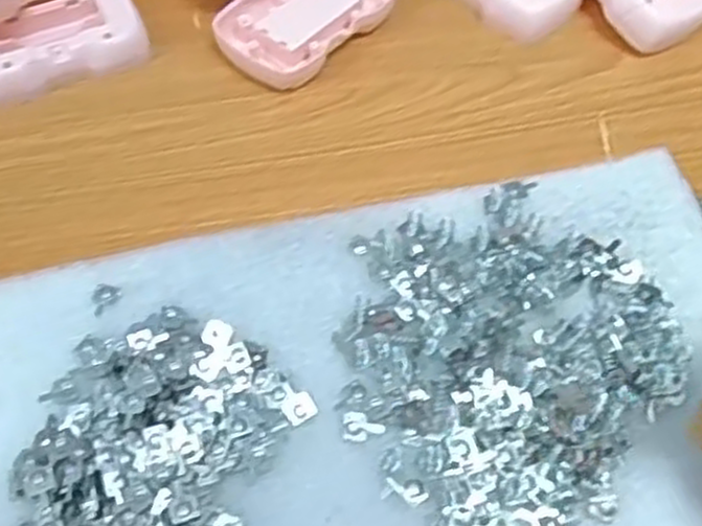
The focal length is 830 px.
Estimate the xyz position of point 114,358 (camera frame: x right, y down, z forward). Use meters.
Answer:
(-0.087, 0.035, 0.297)

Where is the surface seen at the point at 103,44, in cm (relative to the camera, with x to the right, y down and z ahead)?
(-11.7, -10.3, 38.3)

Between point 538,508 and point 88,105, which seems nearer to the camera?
point 538,508

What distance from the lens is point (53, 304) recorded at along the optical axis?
309 mm

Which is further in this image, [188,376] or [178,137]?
[178,137]

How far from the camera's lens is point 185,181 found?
0.361 metres

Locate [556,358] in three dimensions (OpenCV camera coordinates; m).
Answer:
(0.074, 0.035, 0.307)

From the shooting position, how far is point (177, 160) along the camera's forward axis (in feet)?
1.206

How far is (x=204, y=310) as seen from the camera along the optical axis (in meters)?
0.312

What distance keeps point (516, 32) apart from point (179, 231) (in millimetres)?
201

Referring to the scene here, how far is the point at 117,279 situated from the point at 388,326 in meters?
0.107

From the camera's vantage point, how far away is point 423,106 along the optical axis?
0.392 meters

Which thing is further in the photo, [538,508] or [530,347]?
[530,347]

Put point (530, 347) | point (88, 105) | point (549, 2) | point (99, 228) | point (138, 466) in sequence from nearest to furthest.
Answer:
point (138, 466) < point (530, 347) < point (99, 228) < point (88, 105) < point (549, 2)

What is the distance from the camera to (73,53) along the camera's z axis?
38.0 centimetres

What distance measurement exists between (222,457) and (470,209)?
5.69 inches

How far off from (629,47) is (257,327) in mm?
242

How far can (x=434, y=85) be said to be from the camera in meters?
0.402

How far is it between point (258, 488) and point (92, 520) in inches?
2.19

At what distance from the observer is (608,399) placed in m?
0.297

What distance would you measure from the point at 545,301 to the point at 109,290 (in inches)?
6.60

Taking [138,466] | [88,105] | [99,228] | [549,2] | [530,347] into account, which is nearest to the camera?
[138,466]

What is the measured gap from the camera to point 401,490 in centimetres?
28.0
